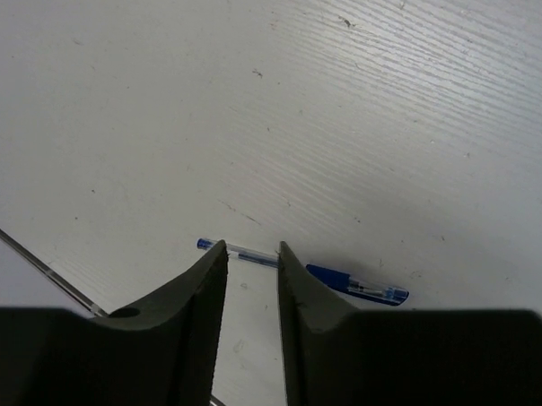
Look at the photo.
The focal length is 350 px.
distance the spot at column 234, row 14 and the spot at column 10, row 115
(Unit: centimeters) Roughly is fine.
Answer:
24
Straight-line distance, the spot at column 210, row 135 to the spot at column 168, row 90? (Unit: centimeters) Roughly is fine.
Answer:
5
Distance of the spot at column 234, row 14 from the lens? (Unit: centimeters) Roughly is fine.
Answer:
23
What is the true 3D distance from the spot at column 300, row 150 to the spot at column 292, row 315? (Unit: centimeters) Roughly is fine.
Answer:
17
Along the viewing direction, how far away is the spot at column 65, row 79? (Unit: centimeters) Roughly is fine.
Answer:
29
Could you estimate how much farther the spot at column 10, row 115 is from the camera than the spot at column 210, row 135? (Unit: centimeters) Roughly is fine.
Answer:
7
